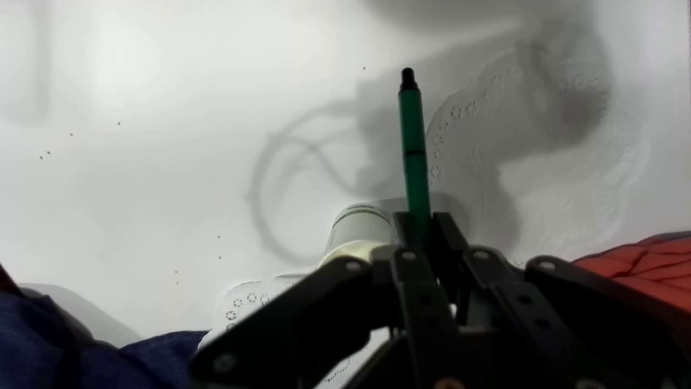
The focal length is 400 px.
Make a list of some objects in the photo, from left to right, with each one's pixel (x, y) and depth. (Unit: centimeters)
dark blue cloth: [39, 349]; 41.2 cm
white paper doily: [239, 301]; 45.4 cm
white paper doily: [539, 155]; 40.9 cm
red quilted fabric: [659, 267]; 40.5 cm

